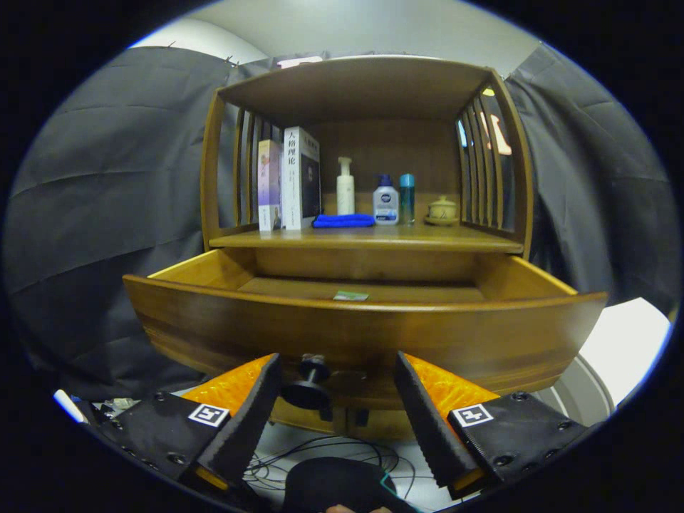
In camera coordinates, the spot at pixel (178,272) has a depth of 0.288 m.
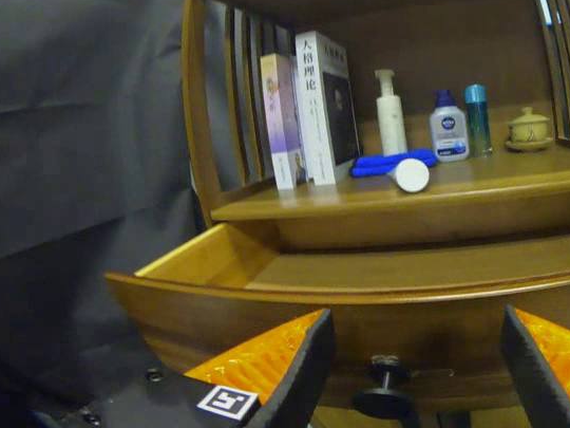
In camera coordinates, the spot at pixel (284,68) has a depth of 0.527 m.
